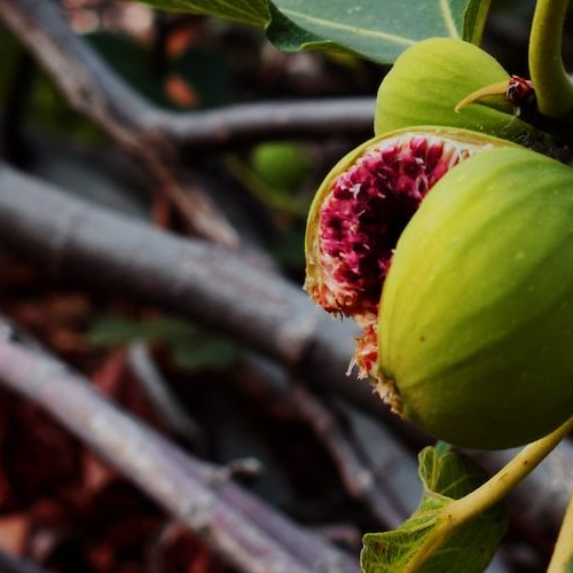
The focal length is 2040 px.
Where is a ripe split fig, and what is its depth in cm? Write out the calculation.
Location: (468, 280)
Opposite edges: (369, 143), (567, 415)
Size in pixels = √((567 - 369)² + (415 - 143)²) = 336 px
Real size ≈ 4.4 cm
Distance from the camera = focal length · real size / size in pixels = 2040 · 4.4 / 336 = 26.7 cm
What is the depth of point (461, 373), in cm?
26.5
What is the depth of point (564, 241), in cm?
26.7
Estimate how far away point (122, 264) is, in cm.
64.1
